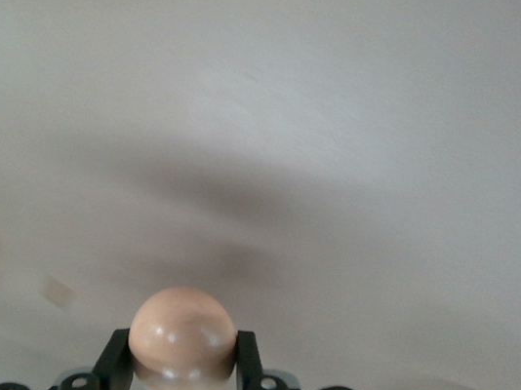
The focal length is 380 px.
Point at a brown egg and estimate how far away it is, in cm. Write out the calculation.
Position in the image: (183, 334)
Edge pixels: (130, 346), (234, 346)
Span in the image = 234 - 130 = 104 px
True span: about 3.9 cm
Depth = focal length * true span / span in the image = 380 * 3.9 / 104 = 14.2 cm
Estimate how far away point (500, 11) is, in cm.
27.1
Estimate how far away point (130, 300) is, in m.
0.346
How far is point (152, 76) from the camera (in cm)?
30.7
